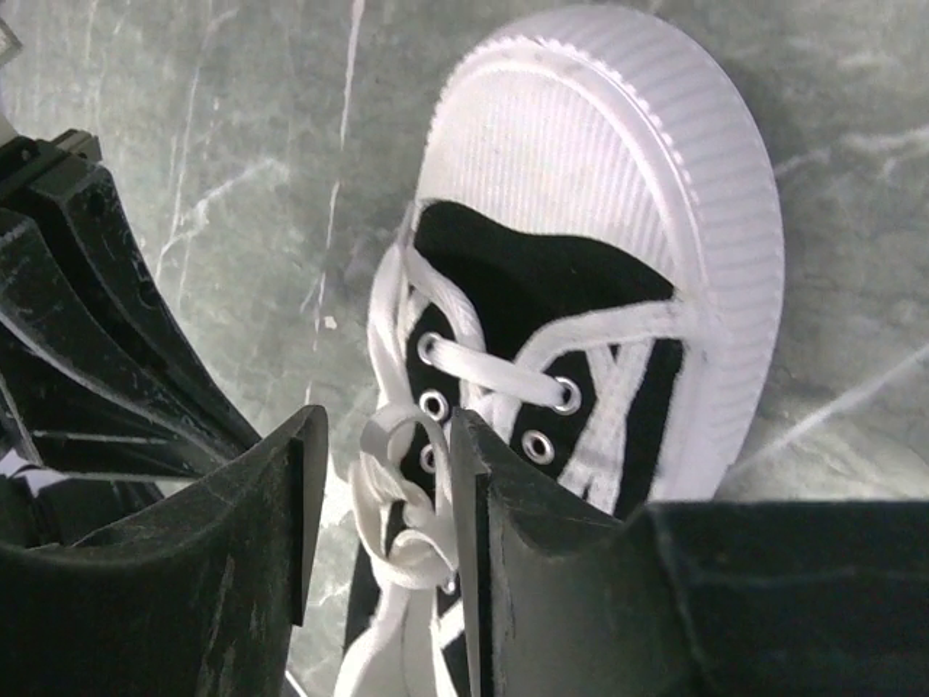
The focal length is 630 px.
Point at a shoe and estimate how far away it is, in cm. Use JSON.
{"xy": [582, 275], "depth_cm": 14.1}
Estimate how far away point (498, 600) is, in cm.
7.7
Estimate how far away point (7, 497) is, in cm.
48.6
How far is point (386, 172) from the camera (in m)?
0.236
